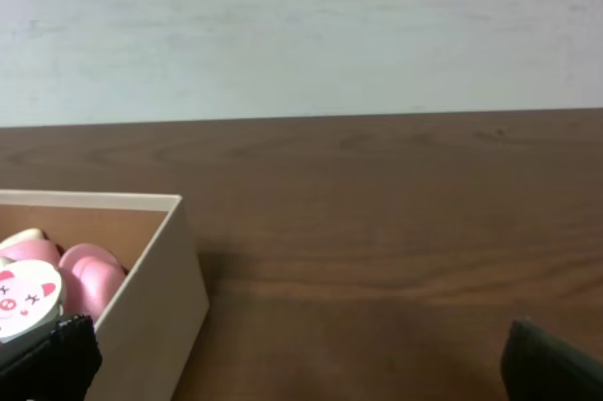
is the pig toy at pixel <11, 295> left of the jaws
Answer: yes
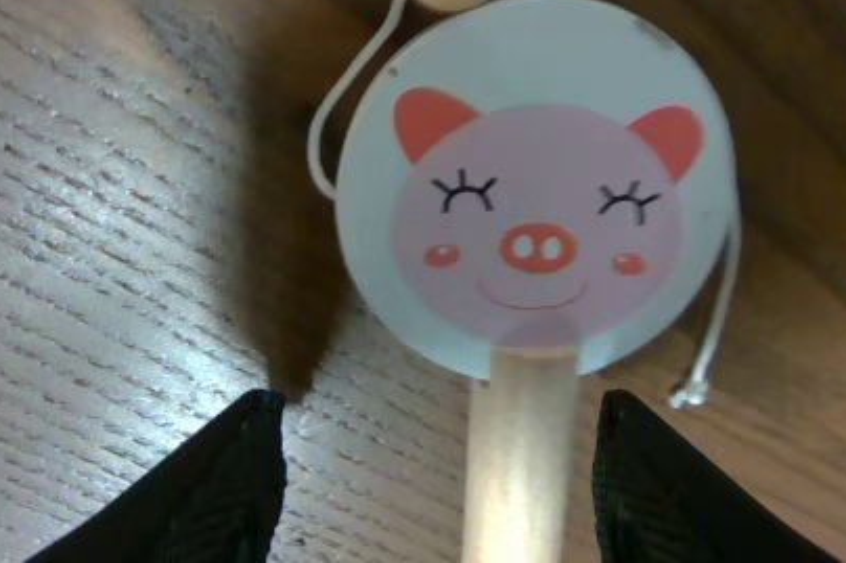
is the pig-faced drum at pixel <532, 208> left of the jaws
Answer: no
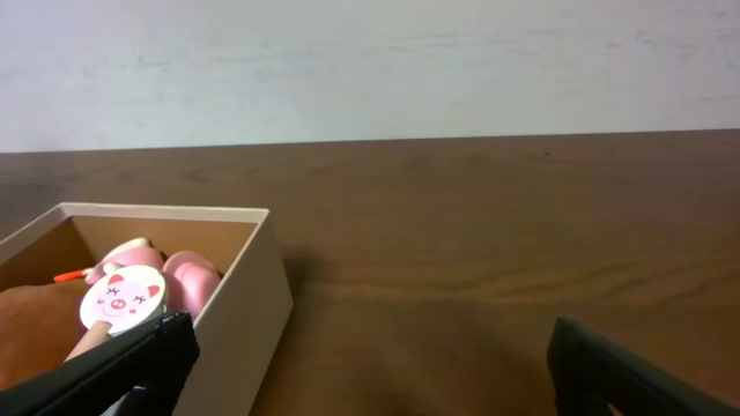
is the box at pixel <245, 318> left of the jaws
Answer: yes
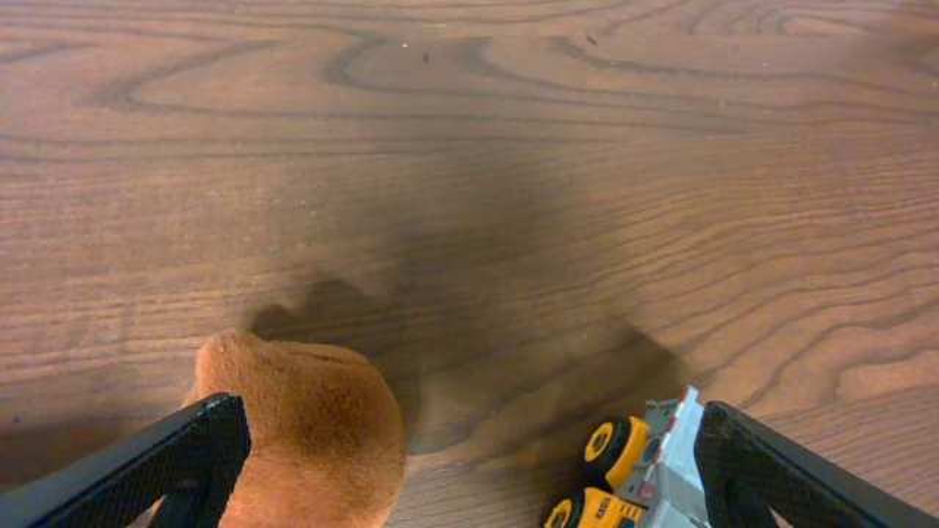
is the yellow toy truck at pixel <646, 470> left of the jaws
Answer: no
